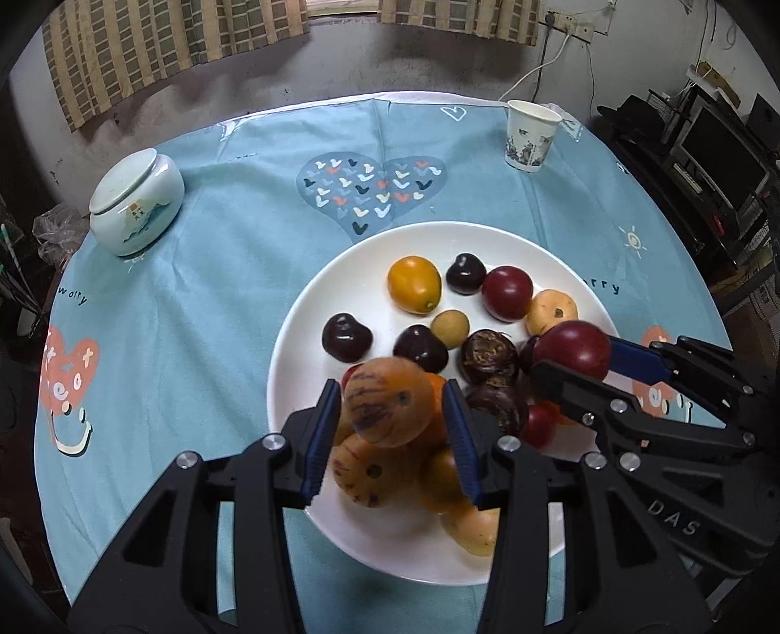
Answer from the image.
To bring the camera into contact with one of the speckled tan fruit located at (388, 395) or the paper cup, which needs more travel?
the paper cup
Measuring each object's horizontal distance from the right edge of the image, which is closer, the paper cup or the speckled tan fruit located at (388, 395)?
the paper cup
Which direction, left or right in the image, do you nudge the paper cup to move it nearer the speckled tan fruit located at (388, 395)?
left
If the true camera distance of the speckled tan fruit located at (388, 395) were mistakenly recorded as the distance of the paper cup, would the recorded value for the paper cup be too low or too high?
too low
